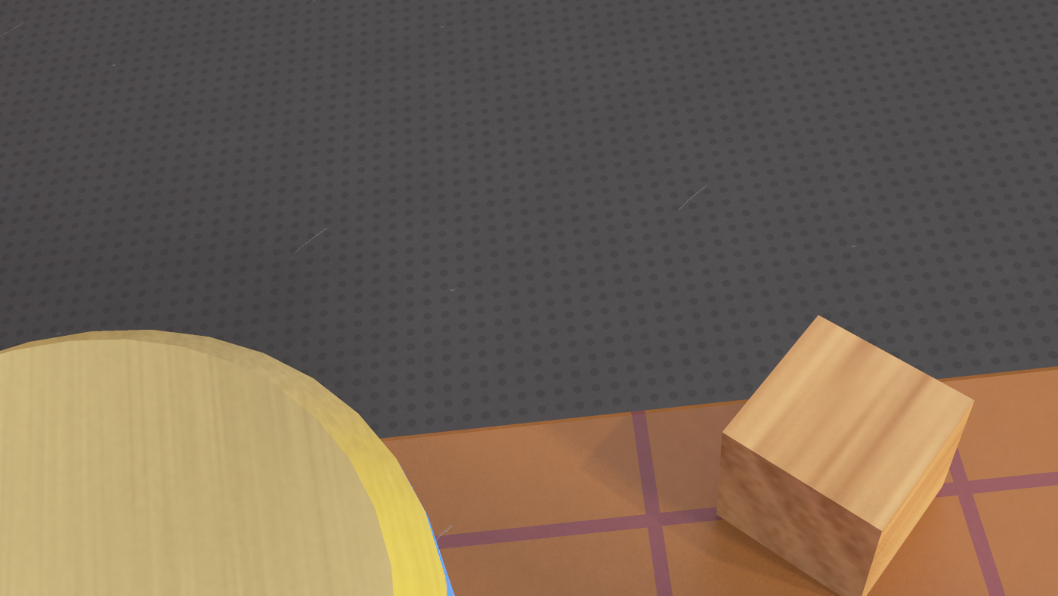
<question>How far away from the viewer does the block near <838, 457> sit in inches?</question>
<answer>About 8 inches from the camera.</answer>
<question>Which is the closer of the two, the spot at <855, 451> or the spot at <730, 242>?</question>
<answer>It looks like the spot at <855, 451> is nearer.</answer>
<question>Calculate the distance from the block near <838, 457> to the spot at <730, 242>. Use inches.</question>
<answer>Around 35 inches, point to point.</answer>
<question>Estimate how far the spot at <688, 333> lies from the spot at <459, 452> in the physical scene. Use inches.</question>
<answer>About 32 inches.</answer>
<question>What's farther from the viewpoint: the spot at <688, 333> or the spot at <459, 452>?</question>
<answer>The spot at <688, 333>, it's more distant.</answer>
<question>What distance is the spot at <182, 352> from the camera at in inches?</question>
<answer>I'd say 5 inches.</answer>
